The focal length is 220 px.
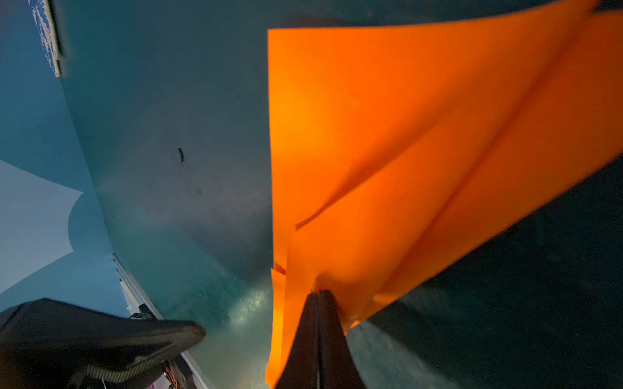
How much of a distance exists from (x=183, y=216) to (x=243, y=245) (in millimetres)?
85

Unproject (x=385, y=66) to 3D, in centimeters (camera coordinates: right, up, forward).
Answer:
(2.0, 3.0, 6.1)

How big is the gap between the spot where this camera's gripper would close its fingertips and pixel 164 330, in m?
0.083

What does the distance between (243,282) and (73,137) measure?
0.565 m

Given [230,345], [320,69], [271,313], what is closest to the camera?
[320,69]

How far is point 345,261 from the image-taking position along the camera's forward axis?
0.084 meters

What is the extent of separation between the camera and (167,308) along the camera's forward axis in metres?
0.322

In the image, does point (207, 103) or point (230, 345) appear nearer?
point (207, 103)

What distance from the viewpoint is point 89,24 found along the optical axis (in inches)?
8.67

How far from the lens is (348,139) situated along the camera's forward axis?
7.3 cm

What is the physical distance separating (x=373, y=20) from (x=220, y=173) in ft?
0.367

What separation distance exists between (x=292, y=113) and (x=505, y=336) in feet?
0.312

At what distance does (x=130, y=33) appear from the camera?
0.540 feet

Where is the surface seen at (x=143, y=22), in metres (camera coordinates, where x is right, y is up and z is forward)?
(-0.116, 0.100, 0.147)

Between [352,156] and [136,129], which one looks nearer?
[352,156]

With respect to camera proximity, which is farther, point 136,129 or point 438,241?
point 136,129

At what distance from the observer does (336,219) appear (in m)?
0.083

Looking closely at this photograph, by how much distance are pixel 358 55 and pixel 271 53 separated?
0.038m

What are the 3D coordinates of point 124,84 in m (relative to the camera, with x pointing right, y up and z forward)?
(-0.174, 0.082, 0.199)

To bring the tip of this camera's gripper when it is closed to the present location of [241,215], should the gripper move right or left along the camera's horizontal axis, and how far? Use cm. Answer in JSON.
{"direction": "left", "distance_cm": 4.4}

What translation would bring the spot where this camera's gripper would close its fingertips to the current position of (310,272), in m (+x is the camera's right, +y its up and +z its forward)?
(-0.001, 0.012, 0.003)

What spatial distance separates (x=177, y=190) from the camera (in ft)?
0.606

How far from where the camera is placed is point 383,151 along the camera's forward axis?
67mm

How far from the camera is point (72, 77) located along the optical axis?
0.342m

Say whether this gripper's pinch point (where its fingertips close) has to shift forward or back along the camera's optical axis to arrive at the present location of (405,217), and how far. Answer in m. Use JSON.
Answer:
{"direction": "back", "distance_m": 0.026}

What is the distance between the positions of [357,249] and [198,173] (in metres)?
0.125

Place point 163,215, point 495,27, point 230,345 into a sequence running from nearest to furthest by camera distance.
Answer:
point 495,27 < point 230,345 < point 163,215
